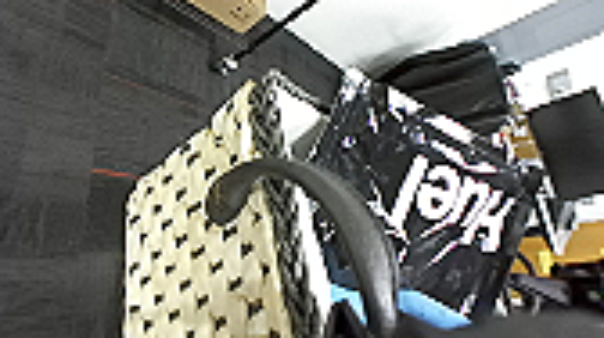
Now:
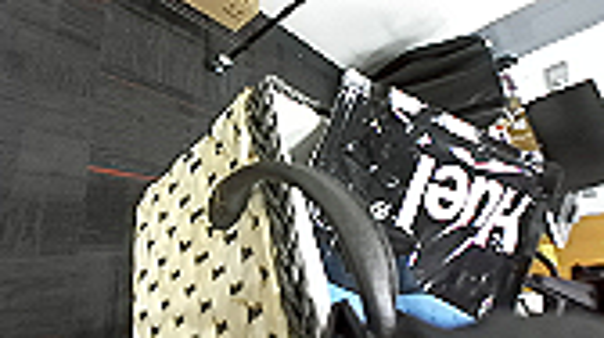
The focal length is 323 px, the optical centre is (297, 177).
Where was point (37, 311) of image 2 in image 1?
[38, 313]
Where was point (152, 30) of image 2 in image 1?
[157, 30]
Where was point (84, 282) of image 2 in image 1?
[85, 284]
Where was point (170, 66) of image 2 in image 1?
[175, 67]
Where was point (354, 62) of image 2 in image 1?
[357, 65]
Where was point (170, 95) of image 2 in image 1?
[174, 96]
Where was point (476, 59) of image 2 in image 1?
[480, 66]
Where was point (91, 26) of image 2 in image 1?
[96, 26]
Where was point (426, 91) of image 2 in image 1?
[428, 97]
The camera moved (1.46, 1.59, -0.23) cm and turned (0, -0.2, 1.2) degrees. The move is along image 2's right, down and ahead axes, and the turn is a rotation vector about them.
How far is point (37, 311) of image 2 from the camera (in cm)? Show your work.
In image 1: (38, 313)
Lens distortion: small
With the camera's turn undone = (38, 313) rotated by (0, 0.2, -1.2) degrees = (43, 318)
Disparity in y = 318 − 311 = 7 px, too small to triangulate
Depth ≈ 76.0 cm
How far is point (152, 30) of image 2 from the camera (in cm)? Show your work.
In image 1: (157, 30)
Lens distortion: small
With the camera's turn undone = (157, 30) rotated by (0, 0.2, -1.2) degrees = (155, 33)
Disparity in x = 155 − 152 = 3 px, too small to triangulate
Depth ≈ 124.0 cm
